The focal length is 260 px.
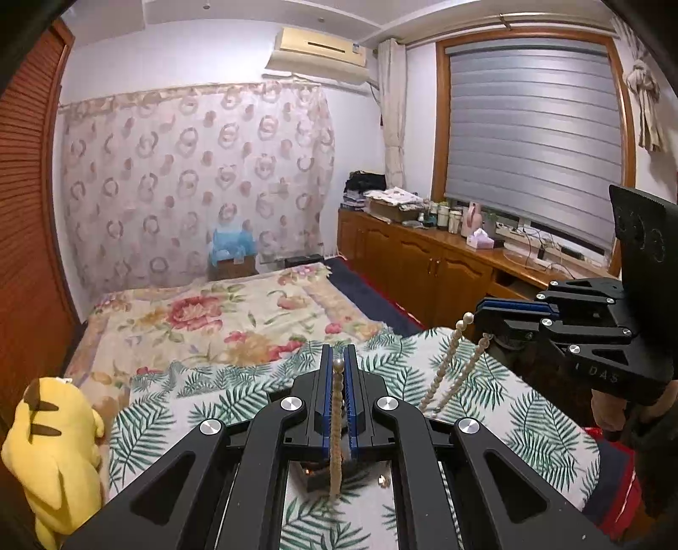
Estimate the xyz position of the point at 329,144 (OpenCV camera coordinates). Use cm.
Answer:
(-8.2, -124.4, 200.6)

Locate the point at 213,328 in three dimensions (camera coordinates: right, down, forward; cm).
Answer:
(-50.3, 16.4, 95.7)

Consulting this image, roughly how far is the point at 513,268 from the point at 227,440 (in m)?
1.400

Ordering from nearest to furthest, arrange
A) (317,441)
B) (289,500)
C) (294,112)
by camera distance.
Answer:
1. (317,441)
2. (289,500)
3. (294,112)

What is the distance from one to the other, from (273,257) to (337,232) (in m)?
0.661

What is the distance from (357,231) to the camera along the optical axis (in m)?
2.177

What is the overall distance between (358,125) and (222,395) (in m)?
2.421

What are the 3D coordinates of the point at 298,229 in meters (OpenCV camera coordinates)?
(-0.346, -0.499, 2.181)

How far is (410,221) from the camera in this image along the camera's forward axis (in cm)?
177.4

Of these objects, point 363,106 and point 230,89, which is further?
point 363,106

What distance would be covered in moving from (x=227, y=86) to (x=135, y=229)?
4.230 feet

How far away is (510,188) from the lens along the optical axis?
138.7 centimetres

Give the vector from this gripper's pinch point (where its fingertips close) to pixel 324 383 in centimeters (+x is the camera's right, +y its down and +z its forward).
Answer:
(-0.5, 0.1, -3.7)

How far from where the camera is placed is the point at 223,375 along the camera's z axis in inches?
27.54

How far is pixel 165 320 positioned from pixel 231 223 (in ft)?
3.792

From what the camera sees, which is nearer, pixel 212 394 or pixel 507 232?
pixel 212 394

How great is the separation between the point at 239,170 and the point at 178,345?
4.843ft

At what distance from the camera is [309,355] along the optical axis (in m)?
0.803

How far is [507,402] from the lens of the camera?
35.2 cm

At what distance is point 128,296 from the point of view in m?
1.012

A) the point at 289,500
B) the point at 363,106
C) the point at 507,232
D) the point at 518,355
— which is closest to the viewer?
the point at 289,500

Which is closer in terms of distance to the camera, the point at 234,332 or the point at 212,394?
the point at 212,394

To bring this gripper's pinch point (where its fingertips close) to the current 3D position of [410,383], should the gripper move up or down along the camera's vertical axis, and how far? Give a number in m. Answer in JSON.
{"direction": "down", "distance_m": 0.124}

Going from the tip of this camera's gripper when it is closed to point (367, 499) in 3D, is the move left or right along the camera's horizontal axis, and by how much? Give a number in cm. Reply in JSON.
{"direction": "right", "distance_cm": 3.3}

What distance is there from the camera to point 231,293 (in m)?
1.216

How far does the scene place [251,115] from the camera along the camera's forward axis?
160.8cm

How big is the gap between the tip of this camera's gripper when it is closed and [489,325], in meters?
0.098
